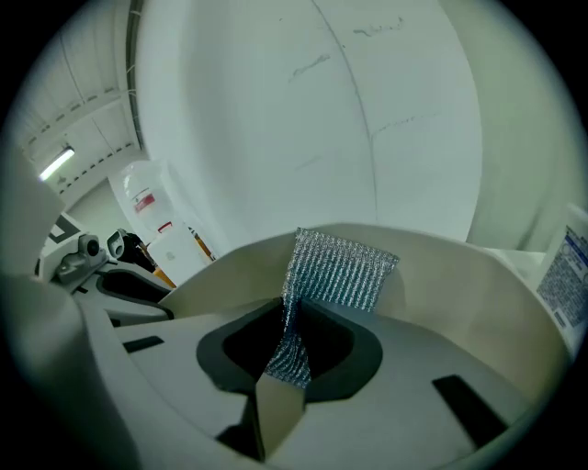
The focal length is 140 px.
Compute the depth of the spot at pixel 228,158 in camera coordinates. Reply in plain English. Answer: The camera is separated from the spot at pixel 228,158 by 24.6 centimeters.
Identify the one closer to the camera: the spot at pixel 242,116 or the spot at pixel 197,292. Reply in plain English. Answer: From the camera's viewpoint, the closer of the spot at pixel 242,116 and the spot at pixel 197,292 is the spot at pixel 197,292.
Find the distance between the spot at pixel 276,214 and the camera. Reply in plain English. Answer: Along the camera's viewing axis, the spot at pixel 276,214 is 24.9 centimeters out.
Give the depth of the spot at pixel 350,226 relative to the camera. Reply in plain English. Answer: The camera is separated from the spot at pixel 350,226 by 16.1 centimeters.
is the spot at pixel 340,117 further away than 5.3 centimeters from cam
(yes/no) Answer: yes
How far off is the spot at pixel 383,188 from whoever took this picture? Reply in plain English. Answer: Along the camera's viewing axis, the spot at pixel 383,188 is 11.4 centimeters out.
